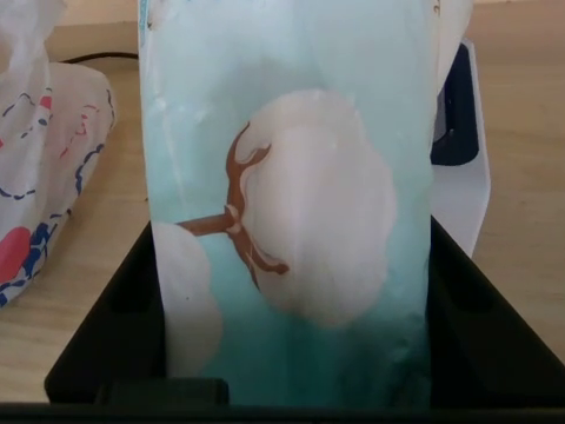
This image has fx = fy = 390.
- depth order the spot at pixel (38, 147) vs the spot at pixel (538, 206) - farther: The spot at pixel (538, 206)
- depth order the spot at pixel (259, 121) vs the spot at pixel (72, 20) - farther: The spot at pixel (72, 20)
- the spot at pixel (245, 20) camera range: 74 mm
